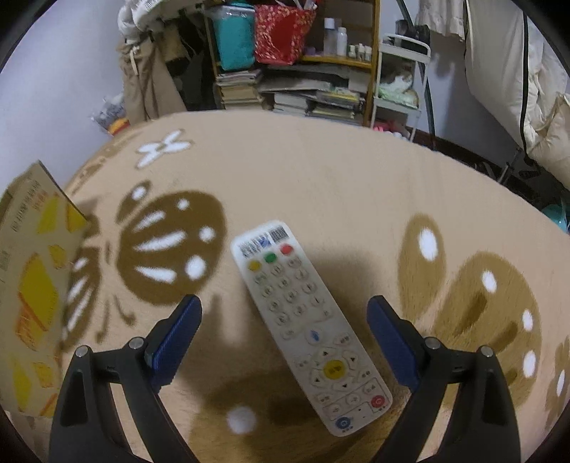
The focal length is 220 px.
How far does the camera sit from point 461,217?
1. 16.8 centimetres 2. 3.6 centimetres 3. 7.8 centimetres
1
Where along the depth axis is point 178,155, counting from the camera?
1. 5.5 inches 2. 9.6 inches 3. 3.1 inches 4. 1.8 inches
2
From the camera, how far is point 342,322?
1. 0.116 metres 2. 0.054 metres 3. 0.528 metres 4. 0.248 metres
1
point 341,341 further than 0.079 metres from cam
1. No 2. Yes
2
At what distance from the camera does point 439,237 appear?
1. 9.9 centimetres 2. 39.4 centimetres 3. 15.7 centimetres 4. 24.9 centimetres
3
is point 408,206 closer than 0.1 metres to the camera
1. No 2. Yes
1
